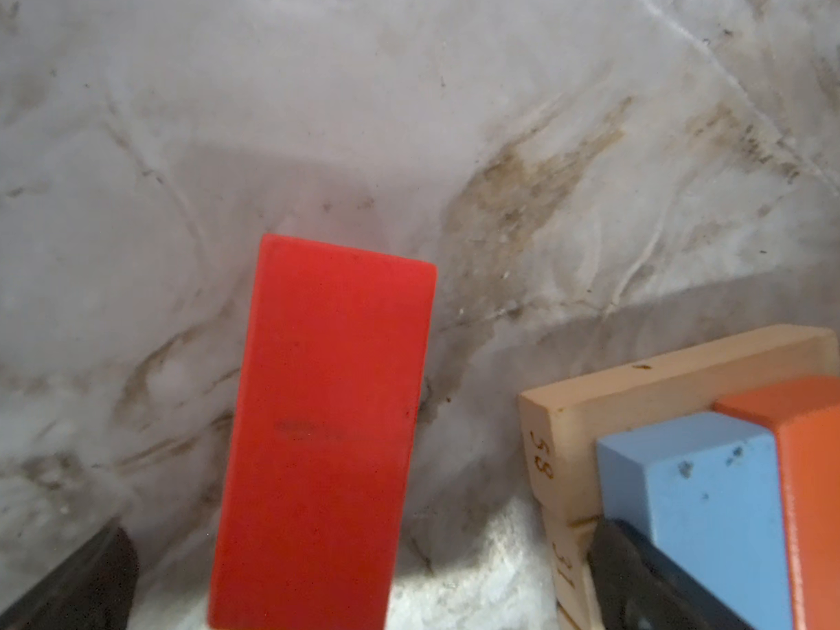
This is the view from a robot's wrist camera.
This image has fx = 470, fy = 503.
Along the approach axis, how far is the dark orange block at pixel [834, 420] ahead of the jaws? Answer: 1.1 cm
Checking alignment with the dark orange block at pixel [834, 420]: does the arm go left or right? Answer: right
What move do the gripper fingers need, in their own frame, to reach the light blue block at pixel [687, 474]? Answer: right by 6.2 cm, up by 1.8 cm, forward by 0.3 cm
the move, not forward, that aims the claw at the red block at pixel [340, 306]? Answer: left by 0.4 cm, up by 5.1 cm
What depth would a depth sensor at the camera report for the red block at pixel [340, 306]? Answer: 7.6 cm
